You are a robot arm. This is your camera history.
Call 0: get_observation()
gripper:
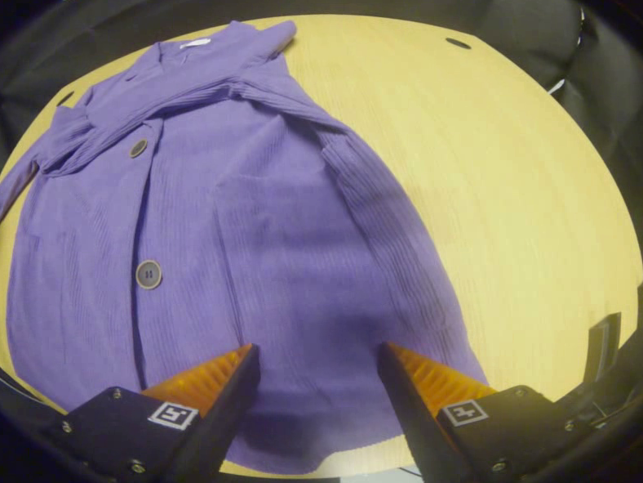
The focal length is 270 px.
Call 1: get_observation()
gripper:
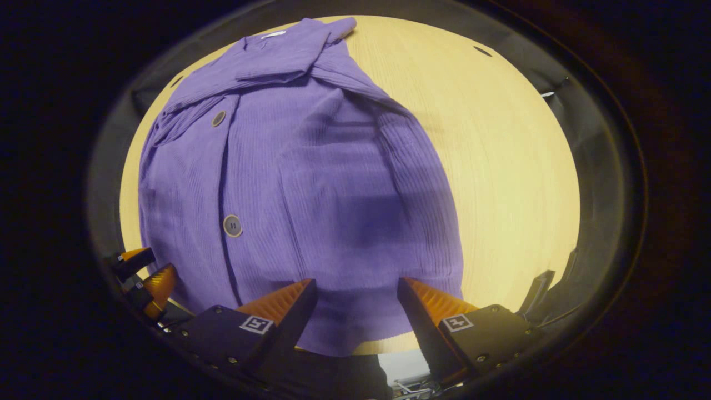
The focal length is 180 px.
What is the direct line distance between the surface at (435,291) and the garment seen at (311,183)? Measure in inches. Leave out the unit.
5.0

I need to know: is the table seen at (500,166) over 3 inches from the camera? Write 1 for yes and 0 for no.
1

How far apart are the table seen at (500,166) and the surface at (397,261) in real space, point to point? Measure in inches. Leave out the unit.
6.2

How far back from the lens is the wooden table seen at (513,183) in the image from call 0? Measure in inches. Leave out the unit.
7.2

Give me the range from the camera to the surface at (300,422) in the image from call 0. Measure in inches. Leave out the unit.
4.6

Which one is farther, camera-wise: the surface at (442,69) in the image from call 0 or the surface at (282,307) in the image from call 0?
surface at (442,69) in the image from call 0

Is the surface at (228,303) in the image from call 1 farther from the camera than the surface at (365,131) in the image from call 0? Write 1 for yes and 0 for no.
0

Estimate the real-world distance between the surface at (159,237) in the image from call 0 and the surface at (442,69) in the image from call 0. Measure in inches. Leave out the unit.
15.6

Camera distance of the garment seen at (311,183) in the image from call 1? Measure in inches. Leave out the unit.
5.0

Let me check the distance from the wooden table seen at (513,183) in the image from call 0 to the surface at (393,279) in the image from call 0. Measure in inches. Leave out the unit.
6.3

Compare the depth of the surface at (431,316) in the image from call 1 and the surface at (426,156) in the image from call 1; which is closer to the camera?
surface at (431,316) in the image from call 1

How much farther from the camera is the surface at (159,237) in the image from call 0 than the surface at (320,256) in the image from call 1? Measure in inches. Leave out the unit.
1.1

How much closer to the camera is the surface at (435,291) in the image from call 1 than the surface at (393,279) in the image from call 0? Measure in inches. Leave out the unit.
1.7

